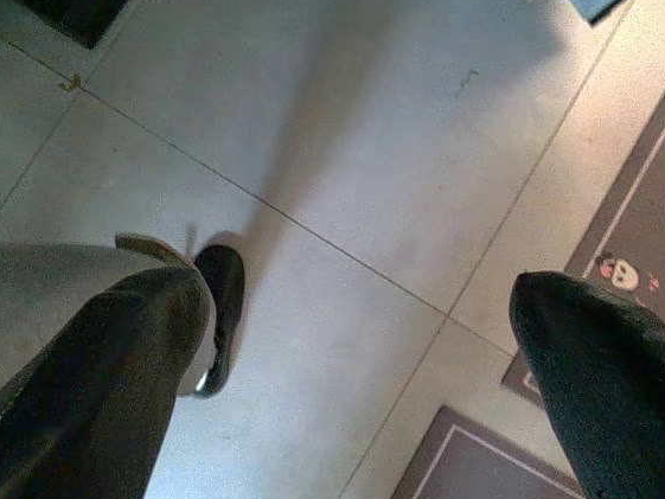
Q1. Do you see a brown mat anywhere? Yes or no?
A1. Yes

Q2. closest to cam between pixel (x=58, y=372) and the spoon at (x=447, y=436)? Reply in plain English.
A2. This photo doesn't show any spoon.

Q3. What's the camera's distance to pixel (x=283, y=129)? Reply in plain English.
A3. That's 62.2cm.

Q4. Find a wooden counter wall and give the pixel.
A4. The camera can't see the wooden counter wall from here.

